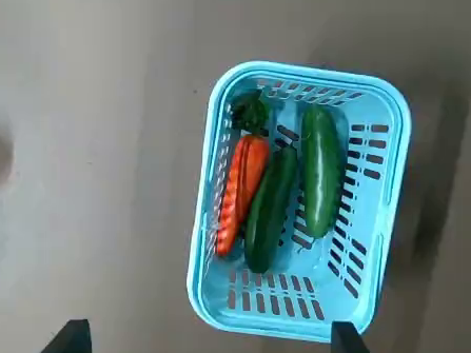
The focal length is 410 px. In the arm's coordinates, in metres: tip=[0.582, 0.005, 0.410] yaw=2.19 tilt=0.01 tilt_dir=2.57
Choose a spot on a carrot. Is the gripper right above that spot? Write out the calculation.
Carrot: at (250, 156)
Spot straight below the gripper: (228, 191)
Gap right in the image ≈ 0.026 m
Gap up in the image ≈ 0.045 m
Image right, in the arm's axes = (cos(yaw), sin(yaw)) = (cos(2.19), sin(2.19)) = (-0.580, 0.814)
Image up, in the arm's axes = (-sin(yaw), cos(yaw)) = (-0.814, -0.580)
Move = gap right × image right + gap up × image up = 0.026 × (-0.580, 0.814) + 0.045 × (-0.814, -0.580) = (-0.052, -0.005) m
Target = tip + move = (0.582, 0.005) + (-0.052, -0.005) = (0.530, 0.000) m
Distance to move = √((-0.052)² + (-0.005)²) = 0.052 m
Lined up (within 0.02 m)? 0.052 ≥ 0.02, so no
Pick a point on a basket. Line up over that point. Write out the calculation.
Basket: at (322, 280)
Spot straight below the gripper: (228, 191)
Gap right in the image ≈ 0.121 m
Gap up in the image ≈ -0.118 m
Image right, in the arm's axes = (cos(yaw), sin(yaw)) = (cos(2.19), sin(2.19)) = (-0.580, 0.814)
Image up, in the arm's axes = (-sin(yaw), cos(yaw)) = (-0.814, -0.580)
Move = gap right × image right + gap up × image up = 0.121 × (-0.580, 0.814) + (-0.118) × (-0.814, -0.580) = (0.026, 0.167) m
Target = tip + move = (0.582, 0.005) + (0.026, 0.167) = (0.608, 0.172) m
Distance to move = √(0.026² + 0.167²) = 0.169 m
Already lined up (within 0.02 m)? 0.169 ≥ 0.02, so no
